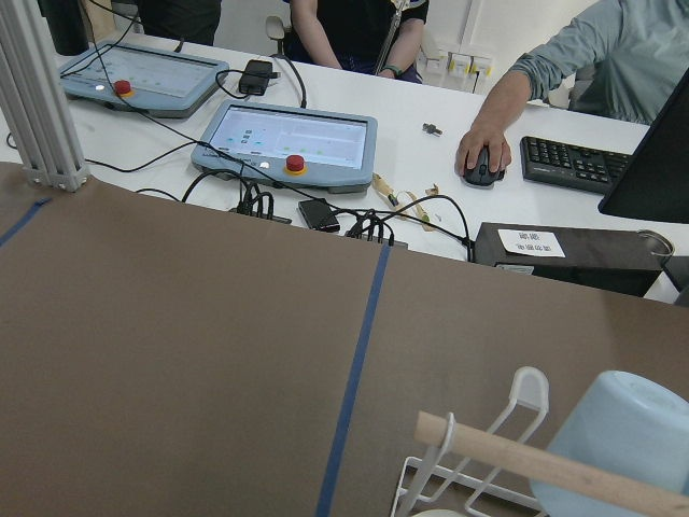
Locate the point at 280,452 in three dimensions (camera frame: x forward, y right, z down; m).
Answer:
(0.394, -0.052, 0.155)

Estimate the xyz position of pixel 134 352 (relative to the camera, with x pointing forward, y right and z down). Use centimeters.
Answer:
(44.7, -19.0, 8.6)

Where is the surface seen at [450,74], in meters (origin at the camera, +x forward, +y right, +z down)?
(2.318, 0.488, -0.847)

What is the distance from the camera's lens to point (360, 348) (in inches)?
18.64

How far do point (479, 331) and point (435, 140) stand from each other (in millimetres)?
553

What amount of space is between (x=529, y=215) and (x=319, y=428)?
56.5 cm

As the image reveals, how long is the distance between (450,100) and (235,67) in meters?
0.482

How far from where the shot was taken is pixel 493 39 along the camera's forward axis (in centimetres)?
222.5

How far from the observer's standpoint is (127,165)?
819 mm

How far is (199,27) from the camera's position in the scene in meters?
1.414

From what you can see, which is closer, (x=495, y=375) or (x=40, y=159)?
(x=495, y=375)

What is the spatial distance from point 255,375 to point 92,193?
1.070 feet

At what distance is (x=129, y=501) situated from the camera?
35.8 cm

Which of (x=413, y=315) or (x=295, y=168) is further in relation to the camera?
(x=295, y=168)

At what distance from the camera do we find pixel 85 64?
100.3 cm

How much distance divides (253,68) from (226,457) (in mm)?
894

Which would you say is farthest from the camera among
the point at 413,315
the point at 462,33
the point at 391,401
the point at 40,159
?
the point at 462,33

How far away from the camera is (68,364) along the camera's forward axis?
1.418 feet

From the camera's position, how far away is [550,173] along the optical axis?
0.889m

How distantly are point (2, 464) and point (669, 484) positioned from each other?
1.441 feet

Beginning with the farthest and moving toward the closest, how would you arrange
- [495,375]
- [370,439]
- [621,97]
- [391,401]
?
[621,97], [495,375], [391,401], [370,439]

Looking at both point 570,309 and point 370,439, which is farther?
point 570,309

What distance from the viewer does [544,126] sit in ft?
3.450
